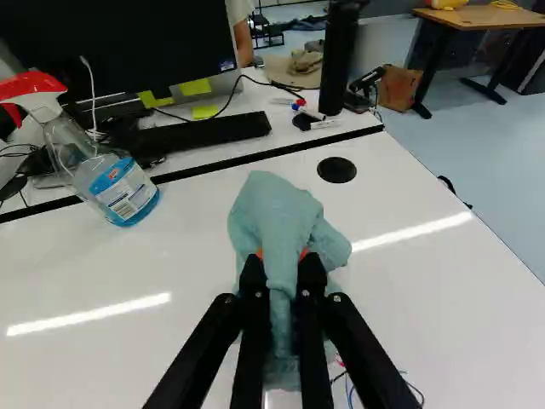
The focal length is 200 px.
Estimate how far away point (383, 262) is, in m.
0.335
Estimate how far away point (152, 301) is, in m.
0.322
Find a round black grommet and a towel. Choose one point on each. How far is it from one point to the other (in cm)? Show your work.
Round black grommet: at (335, 169), depth ~ 47.3 cm
Towel: at (275, 217), depth ~ 16.5 cm
Offset across the image ~ 16.6 cm
Depth offset = 47.3 - 16.5 = 30.8 cm
Total distance = sqrt(offset across the image**2 + depth offset**2) = sqrt(16.6**2 + 30.8**2) = 35.0 cm
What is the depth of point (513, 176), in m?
1.414
